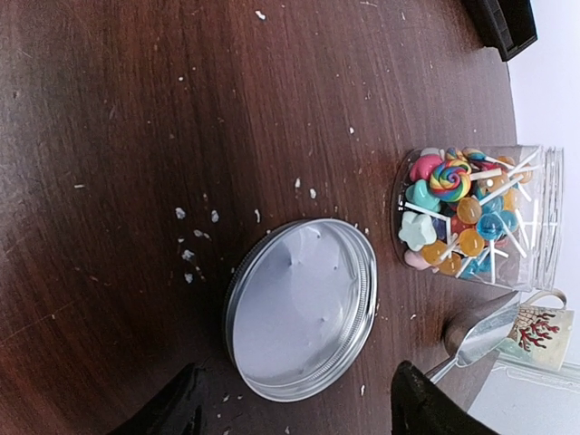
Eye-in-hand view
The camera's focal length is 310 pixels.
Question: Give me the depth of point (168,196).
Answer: 9.7 centimetres

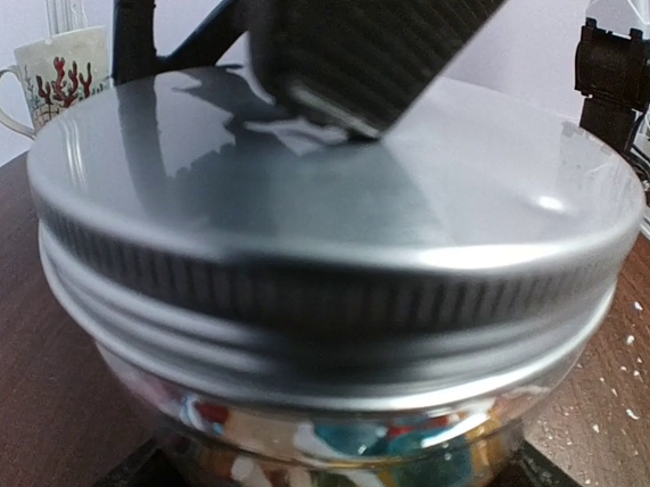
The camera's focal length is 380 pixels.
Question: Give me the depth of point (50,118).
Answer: 27.0 centimetres

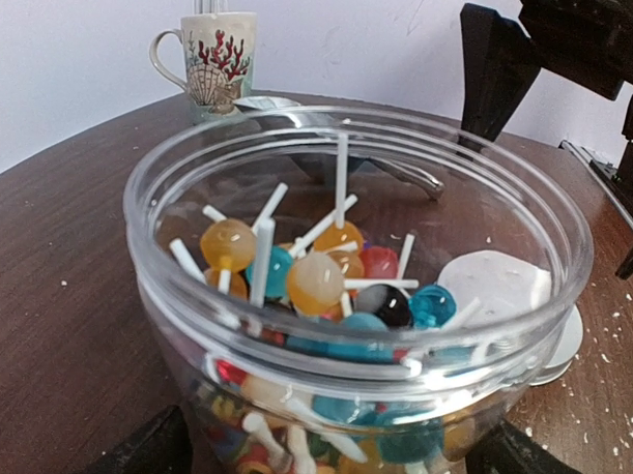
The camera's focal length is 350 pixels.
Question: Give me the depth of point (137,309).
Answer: 15.7 centimetres

